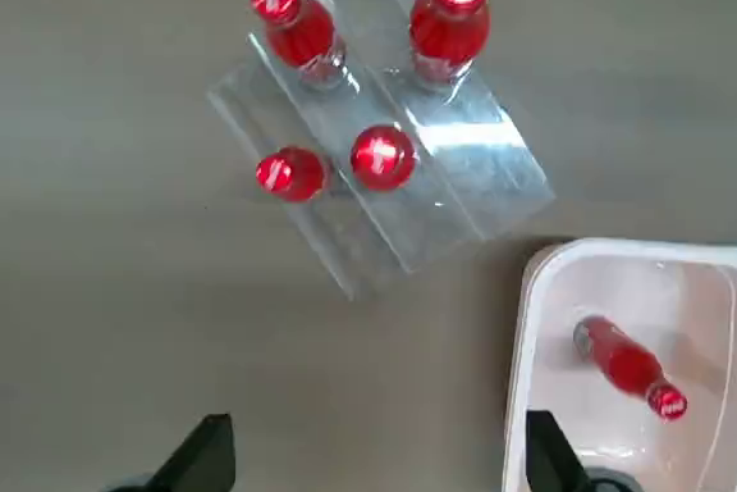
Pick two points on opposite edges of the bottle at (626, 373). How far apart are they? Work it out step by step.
Real span ≈ 4.8 cm
Endpoints: (617, 387), (645, 349)
Span in the image = √((645 − 617)² + (387 − 349)²) = 47 px
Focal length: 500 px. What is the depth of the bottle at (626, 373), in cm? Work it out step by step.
Depth = focal length × real span ÷ span in the image = 500 × 4.8 ÷ 47 = 51.1 cm
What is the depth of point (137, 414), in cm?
62.5
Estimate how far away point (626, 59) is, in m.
0.559
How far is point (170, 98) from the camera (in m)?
0.571
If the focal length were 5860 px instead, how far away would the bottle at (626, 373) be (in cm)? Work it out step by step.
Depth = focal length × real span ÷ span in the image = 5860 × 4.8 ÷ 47 = 598.5 cm
